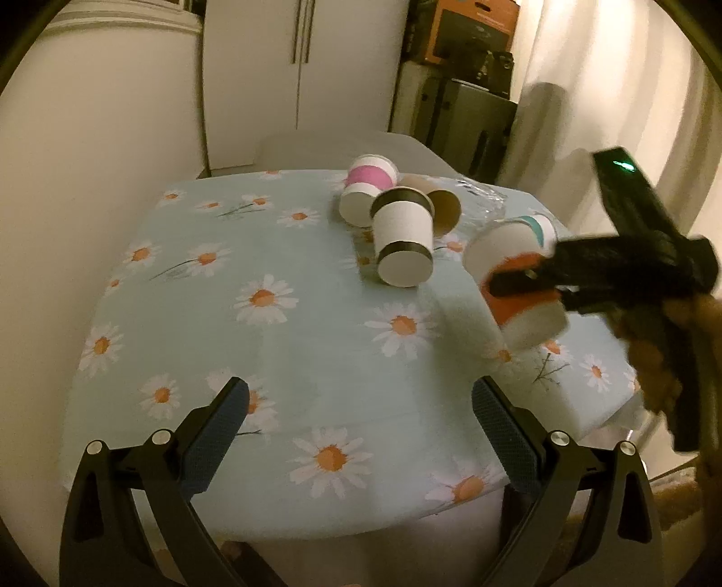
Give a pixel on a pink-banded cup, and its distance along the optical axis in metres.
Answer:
(368, 190), 0.313 metres

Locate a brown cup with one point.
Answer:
(438, 208)

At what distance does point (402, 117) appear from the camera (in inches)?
48.04

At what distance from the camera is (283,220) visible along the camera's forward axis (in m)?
0.34

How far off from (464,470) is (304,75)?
1566 millimetres

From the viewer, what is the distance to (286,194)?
1.277 ft

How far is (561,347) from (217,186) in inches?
21.76

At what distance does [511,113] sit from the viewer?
86.9 cm

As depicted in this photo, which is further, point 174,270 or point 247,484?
point 174,270

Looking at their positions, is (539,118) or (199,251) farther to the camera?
(539,118)

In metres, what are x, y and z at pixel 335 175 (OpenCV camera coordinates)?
(-0.047, -0.221, 0.450)

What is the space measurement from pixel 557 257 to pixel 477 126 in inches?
44.22

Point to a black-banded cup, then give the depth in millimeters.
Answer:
[404, 239], 253 millimeters

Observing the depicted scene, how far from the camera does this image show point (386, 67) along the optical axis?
106.0cm

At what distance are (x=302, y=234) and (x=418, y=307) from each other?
0.16 metres

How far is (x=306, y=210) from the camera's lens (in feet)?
1.20

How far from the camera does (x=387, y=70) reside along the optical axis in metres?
1.07

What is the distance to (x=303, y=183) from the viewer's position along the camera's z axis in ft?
1.38

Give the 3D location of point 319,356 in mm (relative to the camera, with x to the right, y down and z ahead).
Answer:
(-35, 43, 222)
